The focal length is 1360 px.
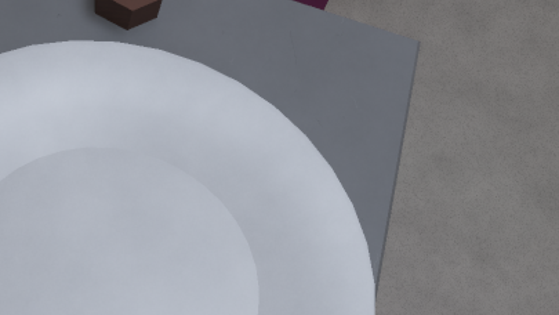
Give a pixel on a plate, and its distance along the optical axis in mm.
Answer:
(105, 286), 609 mm

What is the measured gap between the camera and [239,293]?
24.62 inches

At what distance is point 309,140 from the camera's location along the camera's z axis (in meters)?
0.685

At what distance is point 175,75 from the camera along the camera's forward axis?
2.175 ft

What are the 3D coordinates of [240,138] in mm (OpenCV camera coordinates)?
(-19, -9, 658)

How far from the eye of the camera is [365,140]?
69.4 cm

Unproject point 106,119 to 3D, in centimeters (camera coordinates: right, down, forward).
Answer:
(-8.3, -1.8, 64.9)

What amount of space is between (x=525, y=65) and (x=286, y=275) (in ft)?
3.328

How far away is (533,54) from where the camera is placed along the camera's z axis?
63.22 inches

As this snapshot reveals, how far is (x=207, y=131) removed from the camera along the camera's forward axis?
2.157 feet

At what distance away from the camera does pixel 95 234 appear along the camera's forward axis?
62.1cm

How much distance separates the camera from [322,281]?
63.0 cm
